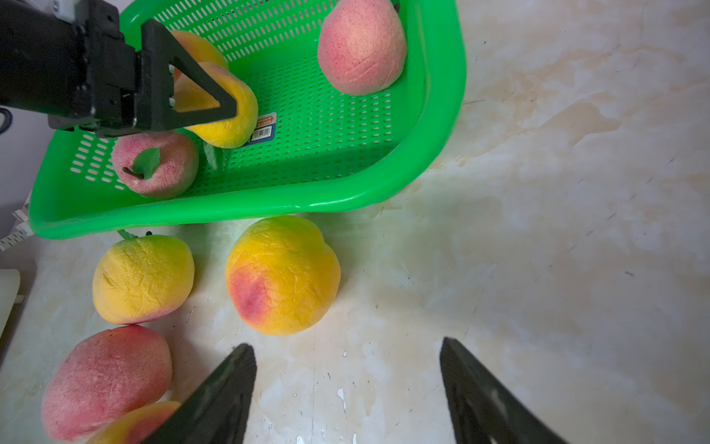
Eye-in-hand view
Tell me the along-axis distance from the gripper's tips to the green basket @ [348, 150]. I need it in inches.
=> 7.0 inches
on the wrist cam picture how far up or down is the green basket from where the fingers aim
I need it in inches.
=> up by 1.3 inches
